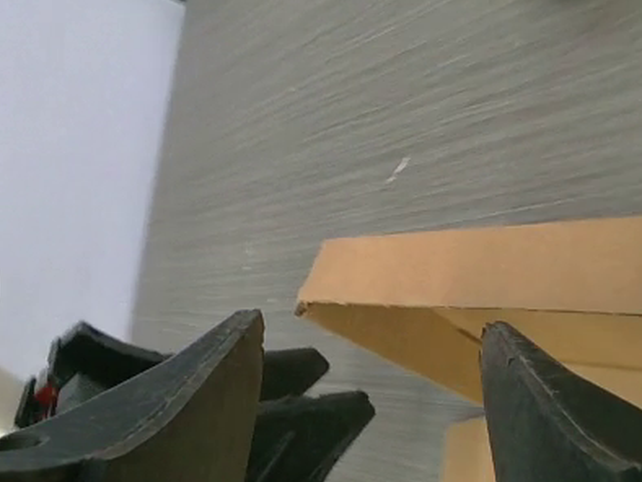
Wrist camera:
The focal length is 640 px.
- The surface at x=259, y=235 is how far from the camera (cm)? Reply in plain English.
- The depth of the surface at x=259, y=235 is 55.5 centimeters.
- Between the surface at x=336, y=389 and the surface at x=197, y=321, which is nearer the lens? Reply in plain English.
- Comparing how far the surface at x=197, y=321 and the surface at x=336, y=389 are from the camera, the nearer is the surface at x=336, y=389.
- How far into the scene is the surface at x=422, y=245, counting from the camera (cm)? Reply in plain English.
- Measured from the camera, the surface at x=422, y=245 is 21.0 centimeters away.
- What's the camera depth reading for the surface at x=0, y=347 (cm)? Reply in plain English.
- The surface at x=0, y=347 has a depth from the camera of 73.0 centimeters.
- what's the real distance the surface at x=561, y=346 to the surface at x=598, y=144
[cm] Reply in plain English.
- The distance of the surface at x=561, y=346 from the surface at x=598, y=144 is about 10.7 centimeters.
